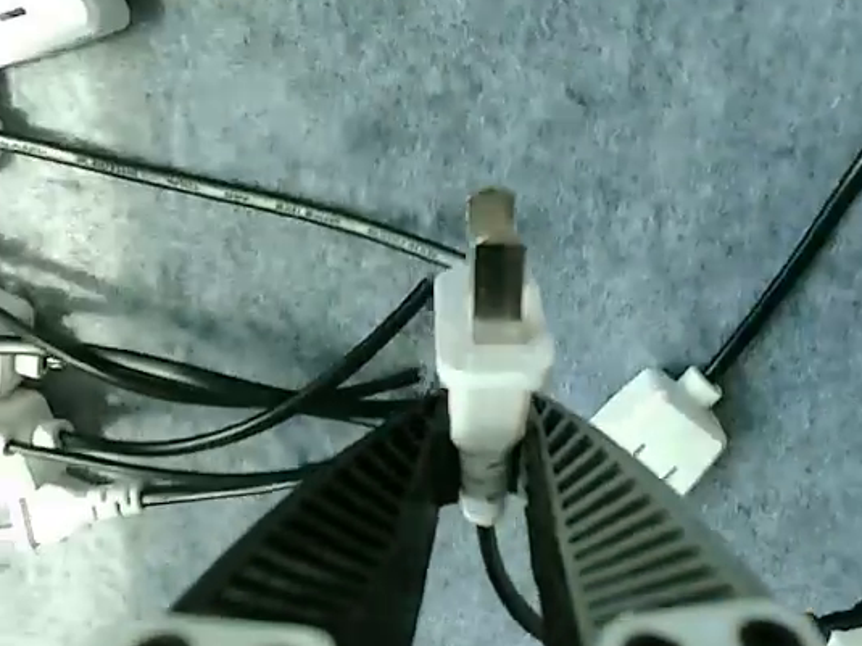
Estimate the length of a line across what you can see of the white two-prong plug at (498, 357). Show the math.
Physical span ≈ 1.6 cm
Edges: (435, 360), (551, 355)
Span in pixels = √((551 − 435)² + (360 − 355)²) = 116 px
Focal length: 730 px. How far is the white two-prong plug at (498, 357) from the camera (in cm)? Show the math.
Depth = focal length × physical span ÷ span in pixels = 730 × 1.6 ÷ 116 = 10.1 cm
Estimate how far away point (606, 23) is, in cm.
17.5
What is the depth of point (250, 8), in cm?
17.7
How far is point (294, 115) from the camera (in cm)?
18.7
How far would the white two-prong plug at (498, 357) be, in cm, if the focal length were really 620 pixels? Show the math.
Depth = focal length × physical span ÷ span in pixels = 620 × 1.6 ÷ 116 = 8.6 cm
